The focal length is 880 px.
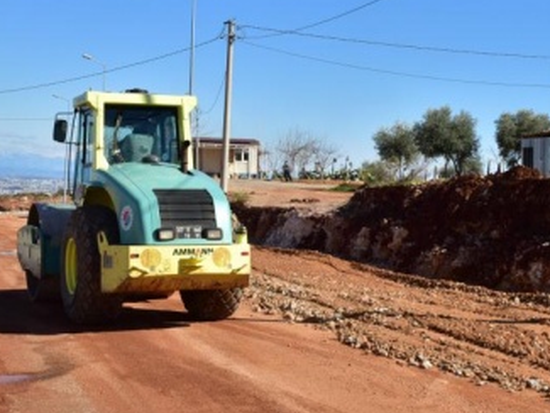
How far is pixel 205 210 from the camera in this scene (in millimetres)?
10178

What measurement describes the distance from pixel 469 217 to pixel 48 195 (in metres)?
63.6

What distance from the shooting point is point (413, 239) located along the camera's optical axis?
21.8 m

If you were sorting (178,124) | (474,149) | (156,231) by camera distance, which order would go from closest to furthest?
(156,231)
(178,124)
(474,149)

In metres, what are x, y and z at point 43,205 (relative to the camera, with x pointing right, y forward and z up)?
(-3.51, 13.55, 0.01)

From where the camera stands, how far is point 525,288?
16.7m

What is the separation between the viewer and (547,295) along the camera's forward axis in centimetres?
1480

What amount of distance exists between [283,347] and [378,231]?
14.0m

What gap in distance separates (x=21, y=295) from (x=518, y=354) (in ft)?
27.1

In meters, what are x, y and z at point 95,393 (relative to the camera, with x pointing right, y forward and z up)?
(-1.54, 7.67, -1.60)

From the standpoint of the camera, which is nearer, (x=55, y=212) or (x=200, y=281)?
(x=200, y=281)

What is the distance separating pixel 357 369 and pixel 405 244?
536 inches

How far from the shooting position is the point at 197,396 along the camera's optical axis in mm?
7593

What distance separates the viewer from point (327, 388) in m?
7.90

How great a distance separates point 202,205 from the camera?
33.4ft

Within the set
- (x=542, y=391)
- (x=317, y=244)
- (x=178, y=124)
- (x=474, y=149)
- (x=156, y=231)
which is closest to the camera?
(x=542, y=391)

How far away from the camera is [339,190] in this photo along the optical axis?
43812 millimetres

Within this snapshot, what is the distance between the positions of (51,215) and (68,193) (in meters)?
0.41

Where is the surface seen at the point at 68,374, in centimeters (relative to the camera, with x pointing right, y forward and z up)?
(-193, 835, -157)

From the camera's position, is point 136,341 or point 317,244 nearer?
point 136,341

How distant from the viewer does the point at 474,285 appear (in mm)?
17807

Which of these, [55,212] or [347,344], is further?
[55,212]

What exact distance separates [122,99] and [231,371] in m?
4.46
